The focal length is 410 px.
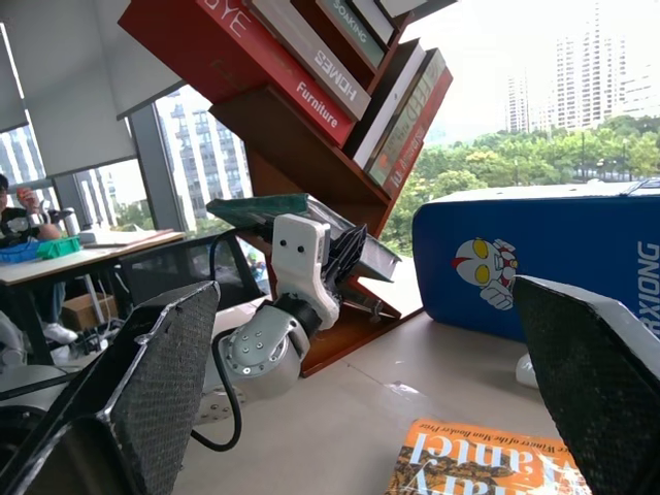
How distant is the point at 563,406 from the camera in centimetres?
7.9

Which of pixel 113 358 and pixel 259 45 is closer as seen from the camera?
pixel 113 358

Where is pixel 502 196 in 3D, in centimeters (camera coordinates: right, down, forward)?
(19.6, -5.7, 44.4)

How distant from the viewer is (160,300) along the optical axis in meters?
0.08

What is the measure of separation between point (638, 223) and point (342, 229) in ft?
0.81

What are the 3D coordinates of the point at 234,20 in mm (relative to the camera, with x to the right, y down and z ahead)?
(-76, -194, 341)

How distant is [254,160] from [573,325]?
54.2 cm

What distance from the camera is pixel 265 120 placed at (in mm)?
454

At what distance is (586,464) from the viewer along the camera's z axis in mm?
72

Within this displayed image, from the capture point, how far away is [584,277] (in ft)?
1.21

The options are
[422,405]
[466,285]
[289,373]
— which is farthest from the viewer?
[466,285]

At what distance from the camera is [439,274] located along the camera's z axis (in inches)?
19.57

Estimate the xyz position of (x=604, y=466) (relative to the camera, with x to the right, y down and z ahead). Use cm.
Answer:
(4.7, 3.7, 6.8)

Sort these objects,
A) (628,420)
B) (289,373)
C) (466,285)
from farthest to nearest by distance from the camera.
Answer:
(466,285), (289,373), (628,420)

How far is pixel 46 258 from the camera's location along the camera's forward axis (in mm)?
1384

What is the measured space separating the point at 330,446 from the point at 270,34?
36.7 centimetres

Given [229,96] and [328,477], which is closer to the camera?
[328,477]

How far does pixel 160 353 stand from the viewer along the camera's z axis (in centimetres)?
7.1

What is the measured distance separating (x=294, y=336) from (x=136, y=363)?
0.25 m

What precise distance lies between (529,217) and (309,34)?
27.9cm

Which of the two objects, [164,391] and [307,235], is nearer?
[164,391]

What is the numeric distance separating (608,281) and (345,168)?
29.2 centimetres

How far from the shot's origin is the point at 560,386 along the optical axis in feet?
0.26
